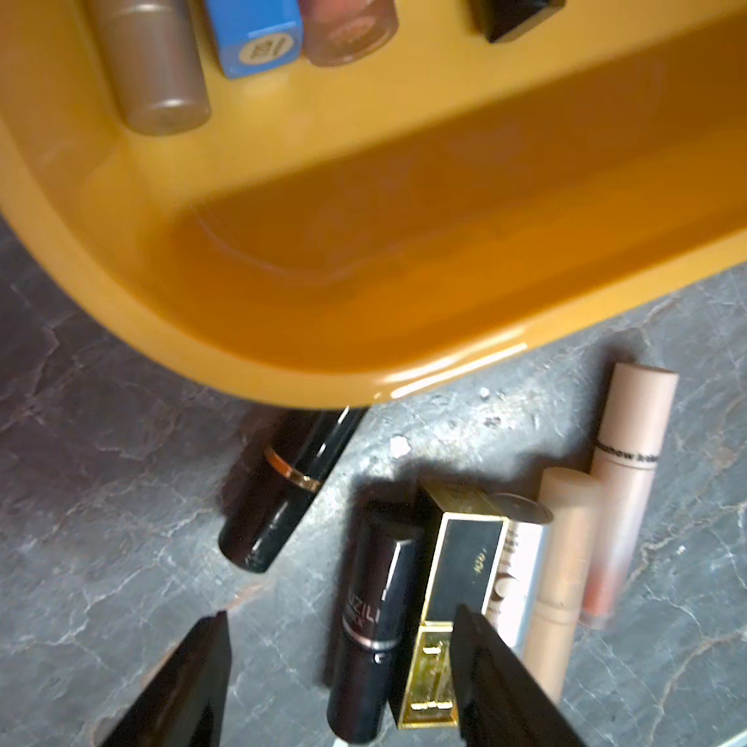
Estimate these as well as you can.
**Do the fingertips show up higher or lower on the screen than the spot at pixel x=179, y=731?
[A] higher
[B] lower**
[A]

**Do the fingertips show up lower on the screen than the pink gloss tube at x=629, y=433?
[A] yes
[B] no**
[A]

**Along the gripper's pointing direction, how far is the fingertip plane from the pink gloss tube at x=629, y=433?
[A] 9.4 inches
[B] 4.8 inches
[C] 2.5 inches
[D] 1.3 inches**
[C]

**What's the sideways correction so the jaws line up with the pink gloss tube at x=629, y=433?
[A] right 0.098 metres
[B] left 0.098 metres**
[A]

